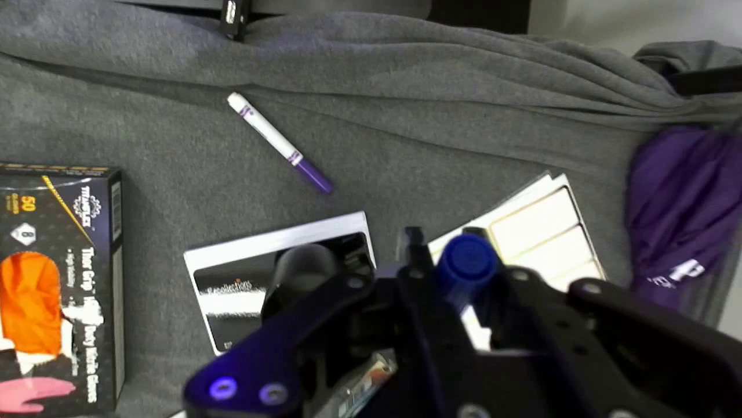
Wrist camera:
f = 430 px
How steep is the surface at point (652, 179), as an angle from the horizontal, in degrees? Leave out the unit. 39
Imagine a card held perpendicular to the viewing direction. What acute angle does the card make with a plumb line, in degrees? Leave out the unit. 77
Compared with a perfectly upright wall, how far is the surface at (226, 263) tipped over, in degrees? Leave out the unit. 81
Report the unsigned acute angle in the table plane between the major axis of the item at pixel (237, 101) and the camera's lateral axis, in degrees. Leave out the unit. 46
